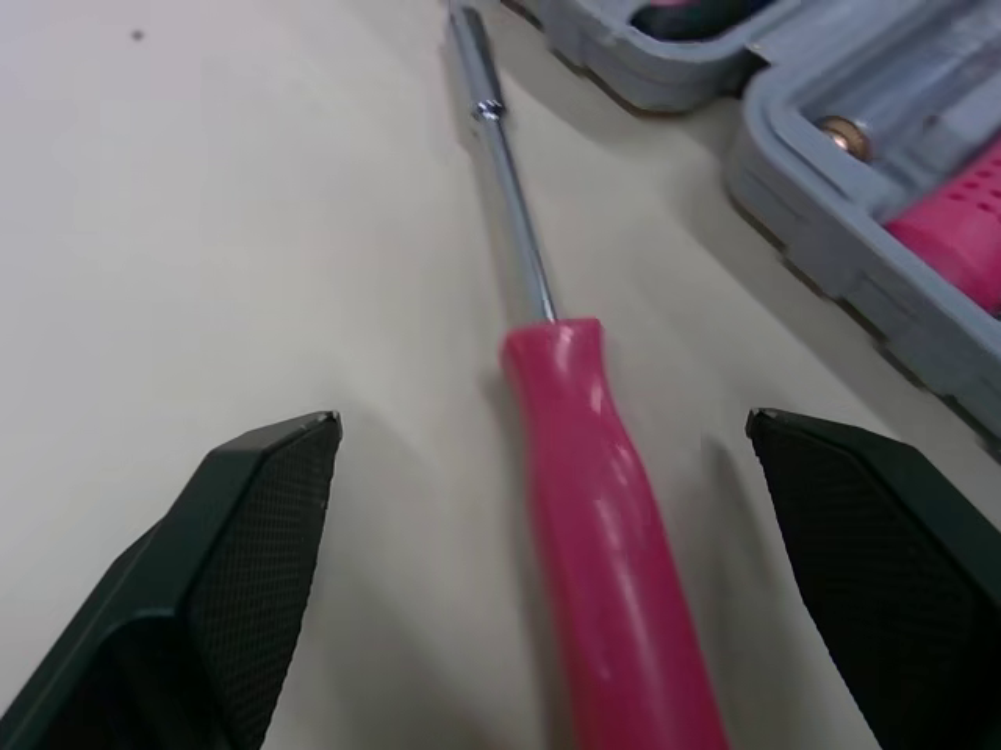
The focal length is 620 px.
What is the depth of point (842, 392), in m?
0.12
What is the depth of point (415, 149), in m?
0.14
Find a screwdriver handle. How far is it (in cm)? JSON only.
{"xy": [601, 516], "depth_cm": 8.9}
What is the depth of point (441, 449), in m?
0.11
